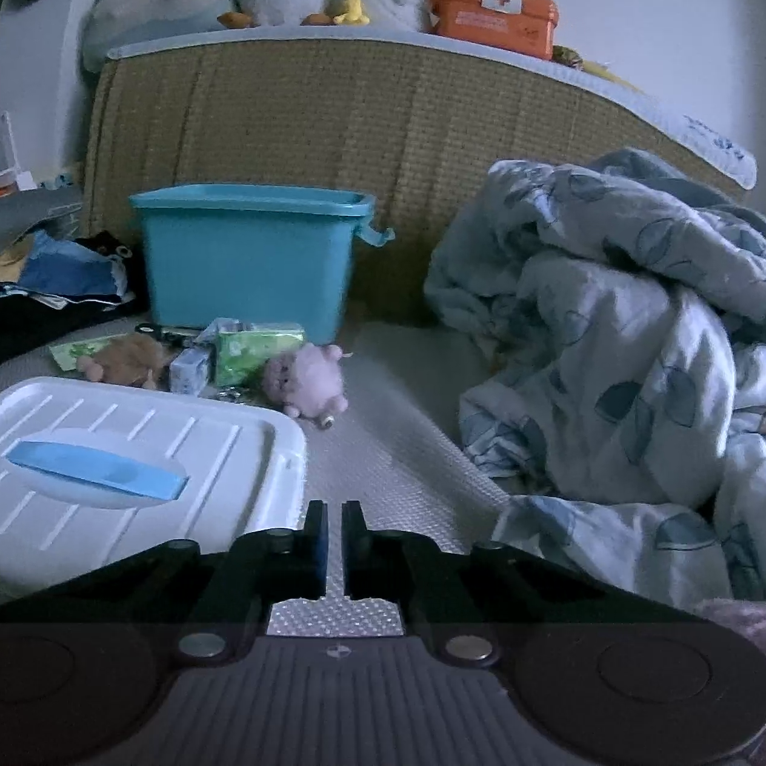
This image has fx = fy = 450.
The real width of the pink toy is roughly 6 cm.
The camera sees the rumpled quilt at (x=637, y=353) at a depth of 24 cm.
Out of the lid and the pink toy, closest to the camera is the lid.
